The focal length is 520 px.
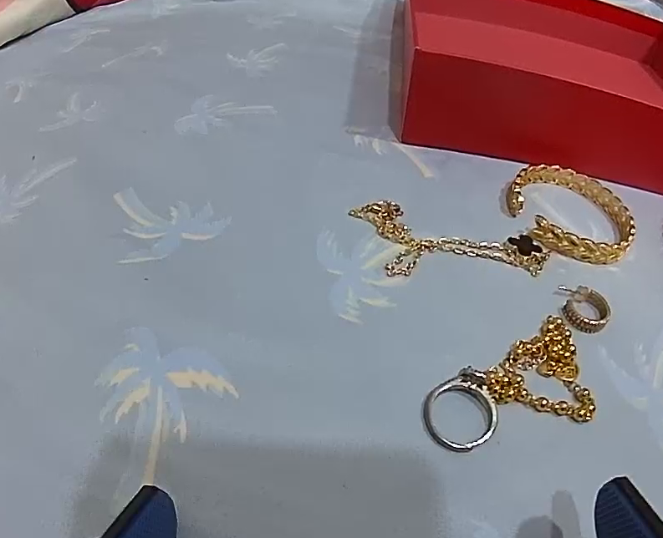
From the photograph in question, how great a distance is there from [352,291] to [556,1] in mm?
370

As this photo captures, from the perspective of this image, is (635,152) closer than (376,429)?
No

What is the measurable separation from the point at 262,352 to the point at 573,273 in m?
0.12

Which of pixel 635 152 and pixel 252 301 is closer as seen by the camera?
pixel 252 301

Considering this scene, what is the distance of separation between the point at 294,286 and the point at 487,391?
0.228 feet

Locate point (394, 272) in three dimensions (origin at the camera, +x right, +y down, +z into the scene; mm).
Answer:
(21, 1, 173)

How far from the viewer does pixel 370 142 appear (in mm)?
238

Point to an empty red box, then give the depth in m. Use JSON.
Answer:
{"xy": [557, 114], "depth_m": 0.215}

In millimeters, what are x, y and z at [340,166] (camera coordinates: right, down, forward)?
(4, -45, 220)

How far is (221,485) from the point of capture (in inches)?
4.61

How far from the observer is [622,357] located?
0.15 m

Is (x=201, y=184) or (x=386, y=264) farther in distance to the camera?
(x=201, y=184)

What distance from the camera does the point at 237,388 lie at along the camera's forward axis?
0.14 m

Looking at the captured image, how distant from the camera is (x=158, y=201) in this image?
19.7 cm

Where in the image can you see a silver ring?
(458, 415)

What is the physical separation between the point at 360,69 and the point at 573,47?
22.2cm

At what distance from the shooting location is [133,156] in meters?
0.22

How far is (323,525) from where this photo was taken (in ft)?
0.36

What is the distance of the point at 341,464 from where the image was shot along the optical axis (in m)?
0.12
